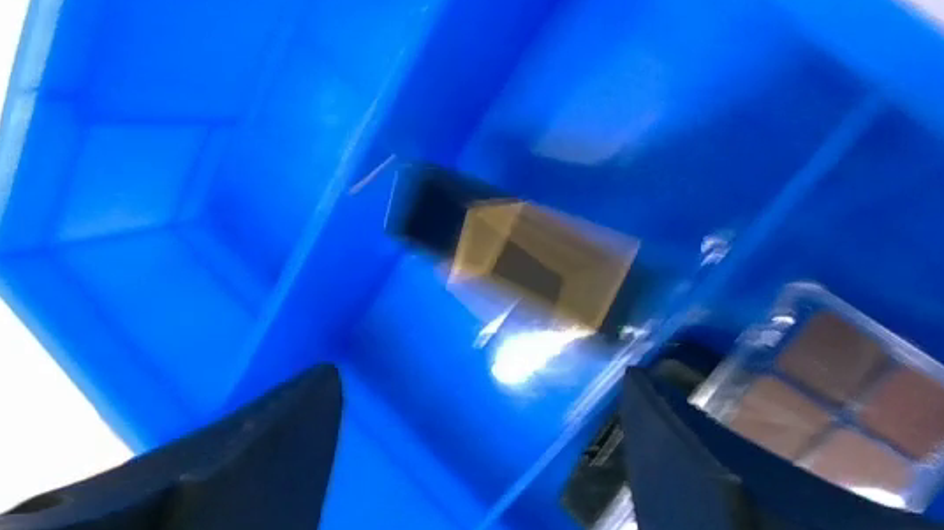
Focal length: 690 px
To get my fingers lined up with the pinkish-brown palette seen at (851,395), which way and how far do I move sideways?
8.6 centimetres right

